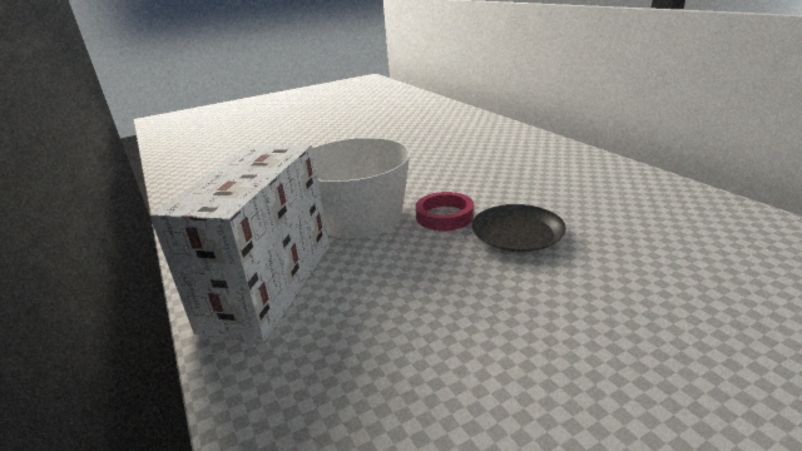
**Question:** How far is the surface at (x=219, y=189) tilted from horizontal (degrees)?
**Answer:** 0°

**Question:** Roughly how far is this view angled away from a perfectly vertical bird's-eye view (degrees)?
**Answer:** 61°

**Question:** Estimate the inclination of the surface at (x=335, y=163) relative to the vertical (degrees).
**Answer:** 11°

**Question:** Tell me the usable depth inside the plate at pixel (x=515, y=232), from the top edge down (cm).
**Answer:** 1.4 centimeters

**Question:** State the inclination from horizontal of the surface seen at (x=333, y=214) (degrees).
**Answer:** 78°

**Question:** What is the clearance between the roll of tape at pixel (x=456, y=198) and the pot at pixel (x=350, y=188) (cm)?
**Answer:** 2.1 centimeters

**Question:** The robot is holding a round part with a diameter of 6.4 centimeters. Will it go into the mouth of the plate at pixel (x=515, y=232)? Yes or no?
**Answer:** yes

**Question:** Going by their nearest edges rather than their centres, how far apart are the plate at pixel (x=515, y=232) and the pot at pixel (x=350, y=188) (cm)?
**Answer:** 12.3 centimeters

